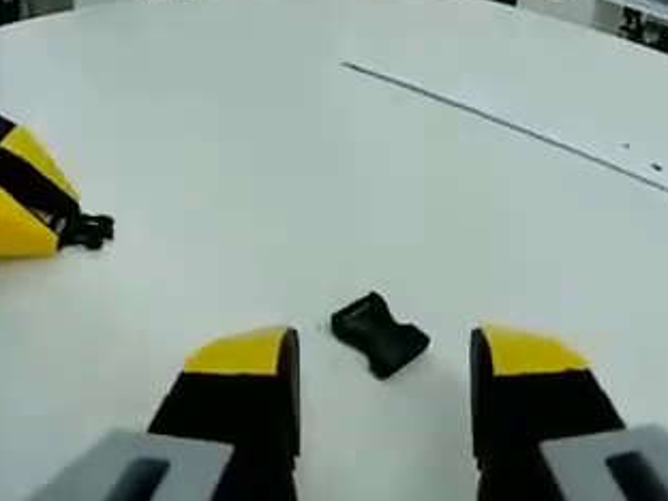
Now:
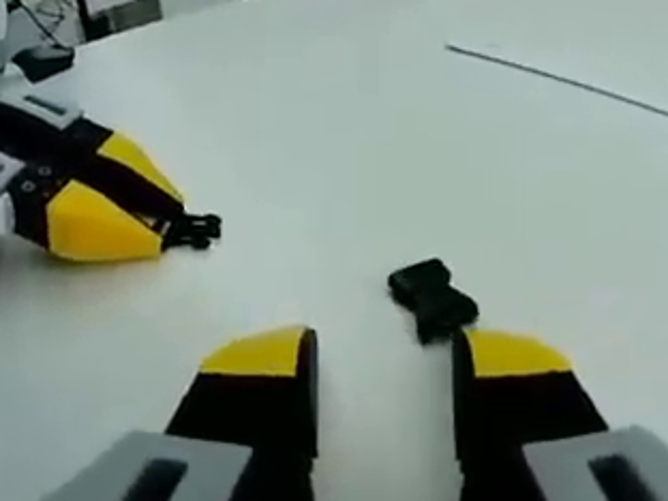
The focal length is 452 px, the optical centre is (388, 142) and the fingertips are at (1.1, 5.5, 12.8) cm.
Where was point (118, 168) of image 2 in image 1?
[19, 163]
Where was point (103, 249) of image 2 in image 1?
[3, 244]
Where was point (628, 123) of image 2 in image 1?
[522, 152]
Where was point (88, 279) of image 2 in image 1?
out of view
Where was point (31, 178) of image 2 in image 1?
out of view
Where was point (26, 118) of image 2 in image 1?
out of view
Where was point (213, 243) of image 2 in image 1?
[105, 244]
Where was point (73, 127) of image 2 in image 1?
out of view
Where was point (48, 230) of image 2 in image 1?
out of view
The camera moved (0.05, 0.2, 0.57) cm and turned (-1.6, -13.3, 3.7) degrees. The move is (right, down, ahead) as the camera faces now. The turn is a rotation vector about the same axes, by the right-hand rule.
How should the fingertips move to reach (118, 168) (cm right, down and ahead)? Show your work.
In image 1: (19, 163)
Lens distortion: too large to triangulate
Estimated depth ≈ 17.4 cm
Right of the camera ≈ -12.0 cm
Down from the camera ≈ 1.1 cm
Offset = (right, down, depth) − fingertips = (-12.0, 1.1, 17.4) − (1.1, 5.5, 12.8) = (-13.1, -4.4, 4.6) cm
Would the fingertips close on that exact spot? no
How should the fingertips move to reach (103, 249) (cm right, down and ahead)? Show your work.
In image 1: (3, 244)
Lens distortion: too large to triangulate
Estimated depth ≈ 15.2 cm
Right of the camera ≈ -11.5 cm
Down from the camera ≈ 4.3 cm
Offset = (right, down, depth) − fingertips = (-11.5, 4.3, 15.2) − (1.1, 5.5, 12.8) = (-12.6, -1.2, 2.4) cm
Would the fingertips close on that exact spot? no
